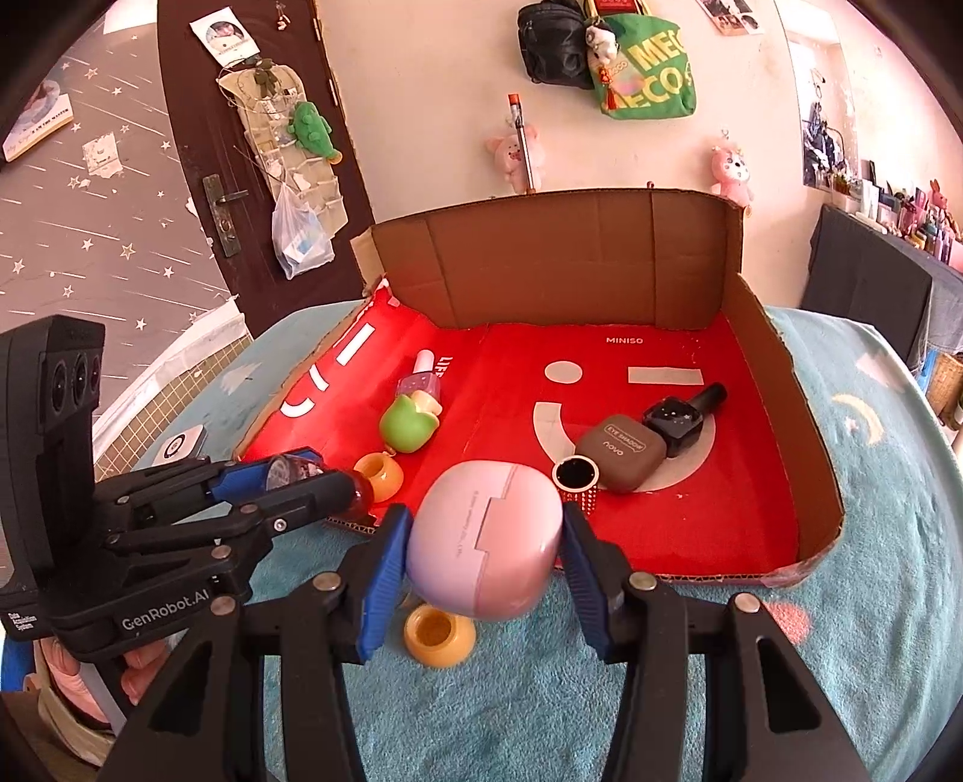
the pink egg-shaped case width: 4.2 centimetres.
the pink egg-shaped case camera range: 9.3 centimetres.
